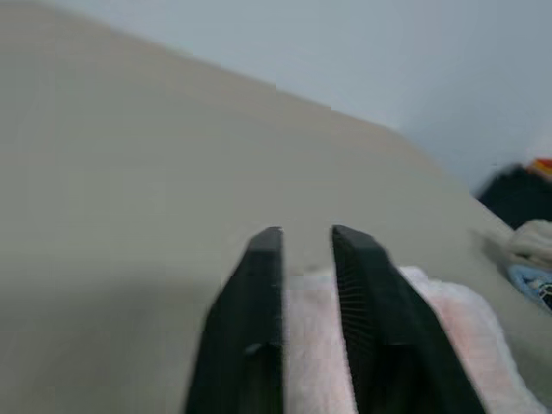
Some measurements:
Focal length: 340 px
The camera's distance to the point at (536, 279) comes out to 43.5 centimeters.
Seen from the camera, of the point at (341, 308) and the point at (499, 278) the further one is the point at (499, 278).
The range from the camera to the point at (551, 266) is 43.5 centimeters.
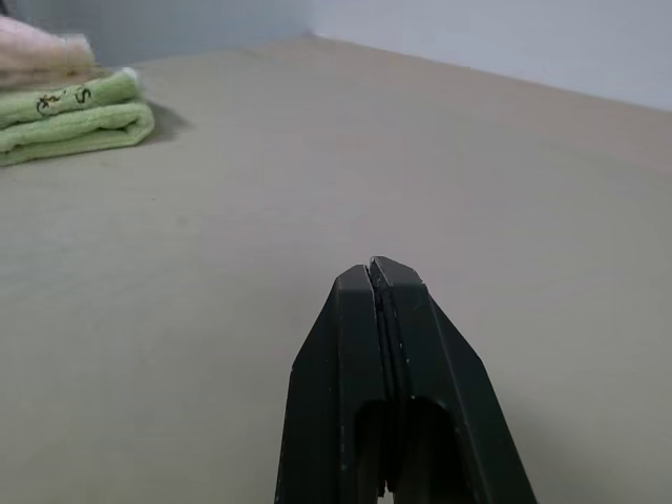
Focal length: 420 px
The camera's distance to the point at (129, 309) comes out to 20.7 centimeters.
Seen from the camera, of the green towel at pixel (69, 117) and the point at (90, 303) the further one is the green towel at pixel (69, 117).
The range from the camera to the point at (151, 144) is 39.1 centimeters.
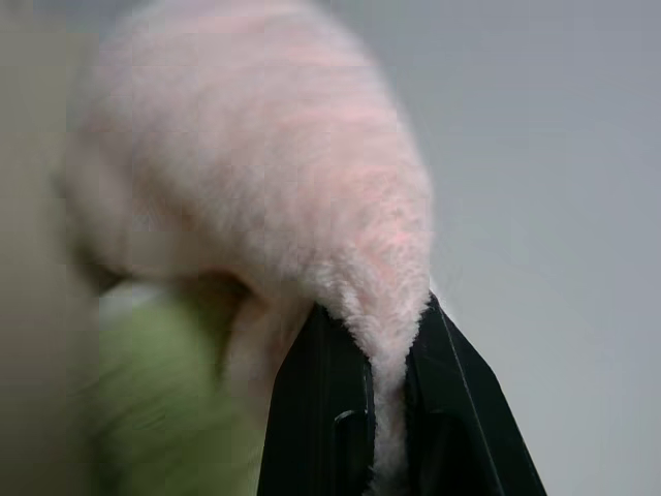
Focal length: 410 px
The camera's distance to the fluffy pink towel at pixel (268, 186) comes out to 7.9 centimeters.
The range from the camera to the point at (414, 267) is 7.2 centimeters.
